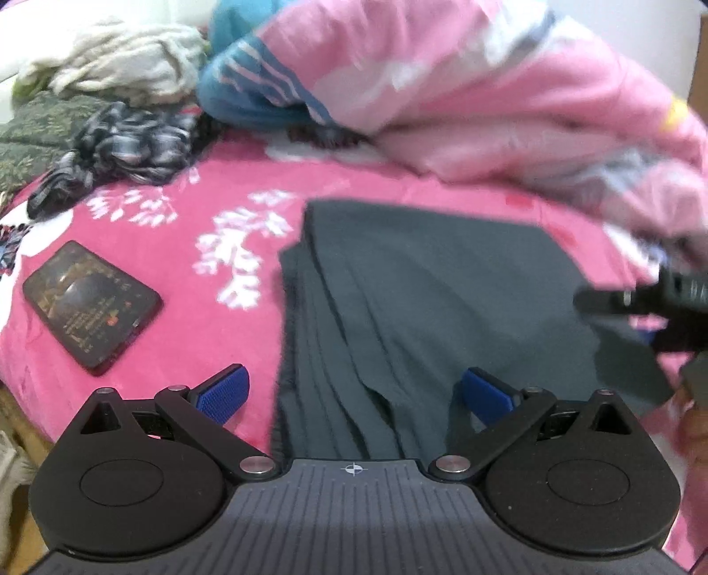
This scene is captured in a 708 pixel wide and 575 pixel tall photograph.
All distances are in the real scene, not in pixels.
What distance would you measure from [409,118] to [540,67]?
191mm

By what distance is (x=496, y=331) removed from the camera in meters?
0.17

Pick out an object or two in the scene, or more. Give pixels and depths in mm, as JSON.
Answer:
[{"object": "dark book", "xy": [91, 305], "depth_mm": 184}, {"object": "cream knit", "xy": [123, 67], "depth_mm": 383}, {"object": "dark grey garment", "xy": [425, 301], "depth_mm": 175}, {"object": "black-and-white patterned cloth", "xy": [128, 145], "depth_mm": 314}, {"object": "pink flowered bedspread", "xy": [186, 274], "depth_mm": 223}]

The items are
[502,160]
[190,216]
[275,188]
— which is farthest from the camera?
[502,160]

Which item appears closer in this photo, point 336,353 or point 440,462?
point 440,462

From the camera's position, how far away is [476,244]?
8.57 inches

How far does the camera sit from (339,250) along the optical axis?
19.1 cm

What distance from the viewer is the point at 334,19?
277 mm

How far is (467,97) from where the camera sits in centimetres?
33.5

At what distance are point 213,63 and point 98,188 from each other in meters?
0.21

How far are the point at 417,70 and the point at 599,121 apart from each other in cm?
28.2

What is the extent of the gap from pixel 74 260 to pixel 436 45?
425 millimetres

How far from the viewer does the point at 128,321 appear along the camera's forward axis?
181mm

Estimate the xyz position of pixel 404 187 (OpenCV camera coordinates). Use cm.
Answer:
(5.8, -12.5, 37.9)

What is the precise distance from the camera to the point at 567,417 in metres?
0.08

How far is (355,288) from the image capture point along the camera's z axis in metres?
0.18

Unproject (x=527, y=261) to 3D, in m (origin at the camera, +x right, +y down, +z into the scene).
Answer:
(0.127, -0.022, 0.222)

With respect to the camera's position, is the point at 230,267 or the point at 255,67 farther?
the point at 255,67
